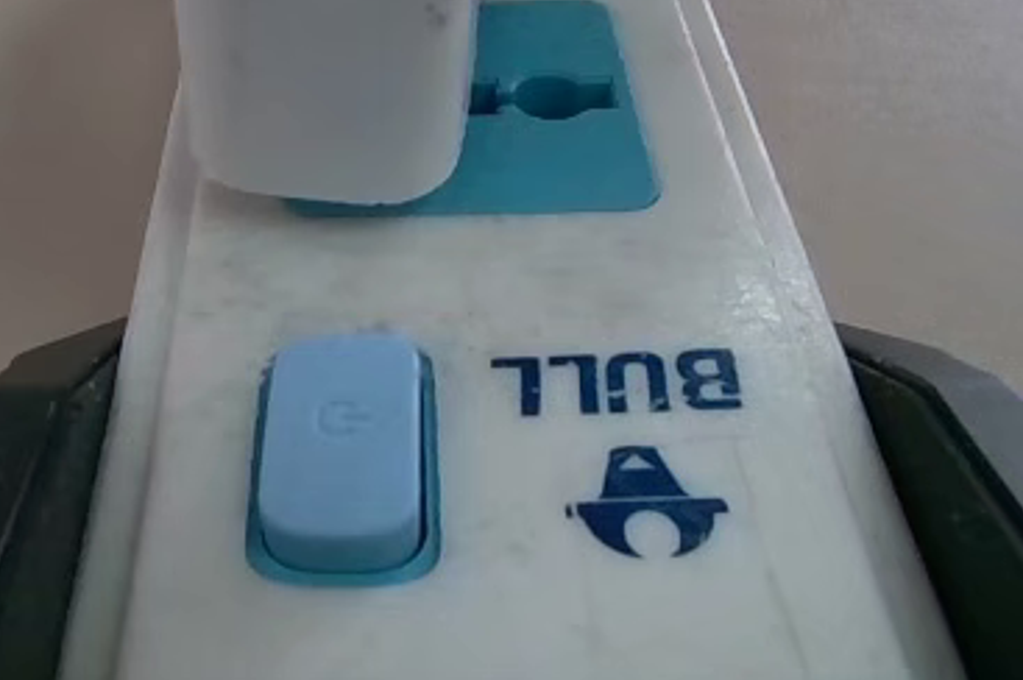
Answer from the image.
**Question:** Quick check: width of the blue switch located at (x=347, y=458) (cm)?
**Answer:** around 1.2 centimeters

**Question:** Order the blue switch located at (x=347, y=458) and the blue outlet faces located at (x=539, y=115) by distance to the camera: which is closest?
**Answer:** the blue switch

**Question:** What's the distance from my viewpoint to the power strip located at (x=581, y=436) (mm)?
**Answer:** around 77 millimeters

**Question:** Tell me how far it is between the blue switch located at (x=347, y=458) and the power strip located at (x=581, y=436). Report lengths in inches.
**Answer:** around 0.7 inches

